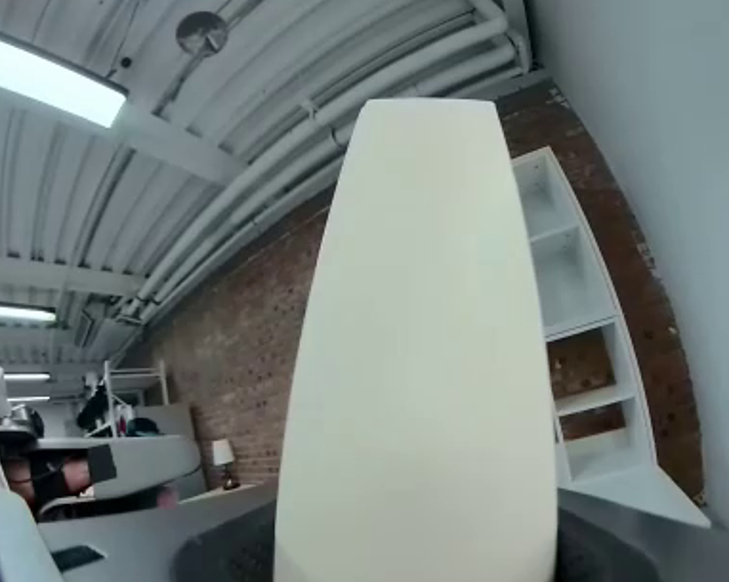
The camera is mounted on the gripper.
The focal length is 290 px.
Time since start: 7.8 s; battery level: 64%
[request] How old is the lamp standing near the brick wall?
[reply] I can't tell the lamp's age from a photo.
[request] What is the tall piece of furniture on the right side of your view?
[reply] A white shelving unit
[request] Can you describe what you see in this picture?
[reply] A large pale, flat panel stands up in front of me in a room with a brick wall, white shelves, a small lamp, and a white ceiling with pipes and bright lights.
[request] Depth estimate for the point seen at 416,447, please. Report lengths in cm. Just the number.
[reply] 5
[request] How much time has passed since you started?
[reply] 7.8 s
